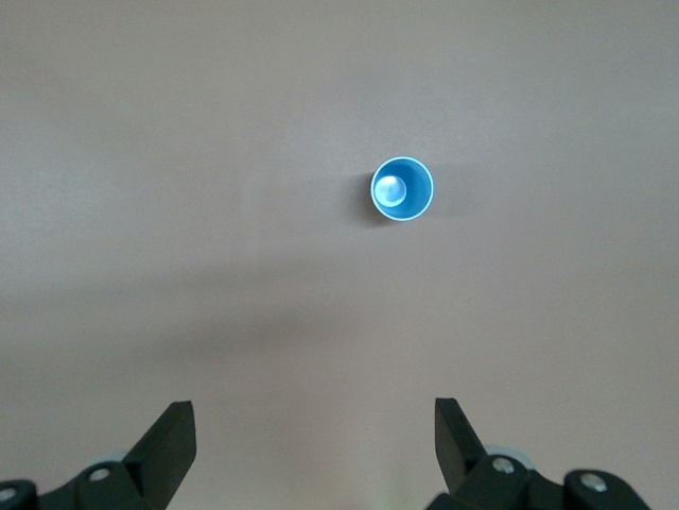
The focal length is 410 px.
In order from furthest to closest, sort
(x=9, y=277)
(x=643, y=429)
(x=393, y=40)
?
(x=643, y=429), (x=9, y=277), (x=393, y=40)

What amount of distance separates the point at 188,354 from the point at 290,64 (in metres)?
0.466

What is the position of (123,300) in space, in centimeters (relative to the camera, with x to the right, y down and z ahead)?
(-33.9, 6.7, 63.3)

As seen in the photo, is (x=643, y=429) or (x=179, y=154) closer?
(x=179, y=154)

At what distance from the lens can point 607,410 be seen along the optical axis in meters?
0.668

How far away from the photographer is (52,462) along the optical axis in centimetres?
66.6

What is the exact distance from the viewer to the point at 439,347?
0.650 metres

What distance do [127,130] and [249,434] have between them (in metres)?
0.506

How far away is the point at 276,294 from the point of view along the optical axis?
635mm

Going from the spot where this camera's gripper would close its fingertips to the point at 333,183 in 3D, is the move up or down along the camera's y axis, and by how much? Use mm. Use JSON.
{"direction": "up", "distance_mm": 169}

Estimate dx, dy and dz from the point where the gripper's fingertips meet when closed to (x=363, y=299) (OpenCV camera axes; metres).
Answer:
(0.044, 0.006, 0.475)

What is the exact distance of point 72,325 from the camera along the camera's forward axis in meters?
0.637

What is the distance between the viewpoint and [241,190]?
24.18 inches

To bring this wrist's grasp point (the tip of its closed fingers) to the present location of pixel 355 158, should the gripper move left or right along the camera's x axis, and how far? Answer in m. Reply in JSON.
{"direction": "right", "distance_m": 0.031}

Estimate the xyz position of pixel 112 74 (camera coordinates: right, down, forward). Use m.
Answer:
(-0.332, -0.263, 0.589)

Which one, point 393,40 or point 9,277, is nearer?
point 393,40

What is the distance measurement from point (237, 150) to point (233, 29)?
170 millimetres

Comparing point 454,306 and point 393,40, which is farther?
point 454,306

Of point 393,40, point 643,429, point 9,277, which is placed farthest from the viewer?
point 643,429

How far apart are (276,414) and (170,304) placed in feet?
0.798

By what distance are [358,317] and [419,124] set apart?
0.304 meters

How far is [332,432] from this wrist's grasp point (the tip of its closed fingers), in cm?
55.1

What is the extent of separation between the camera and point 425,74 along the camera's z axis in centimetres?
59.5

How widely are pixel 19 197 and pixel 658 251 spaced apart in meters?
0.980

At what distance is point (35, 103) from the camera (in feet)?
1.946

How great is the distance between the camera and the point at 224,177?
61.1cm

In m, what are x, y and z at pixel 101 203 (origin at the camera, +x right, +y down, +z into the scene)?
(-0.363, -0.080, 0.614)
